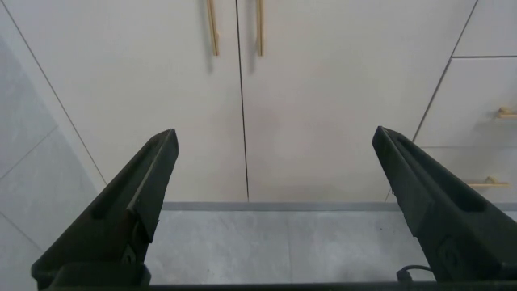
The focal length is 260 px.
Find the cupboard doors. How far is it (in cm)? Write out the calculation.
Location: (323, 97)
Edges: (244, 100), (429, 100)
Size in pixels = 429 - 244 = 185 px
True size: about 40.3 cm
Distance = focal length * true size / size in pixels = 260 * 40.3 / 185 = 56.6 cm
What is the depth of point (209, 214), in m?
0.879
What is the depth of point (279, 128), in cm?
61.3
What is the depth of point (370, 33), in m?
0.475
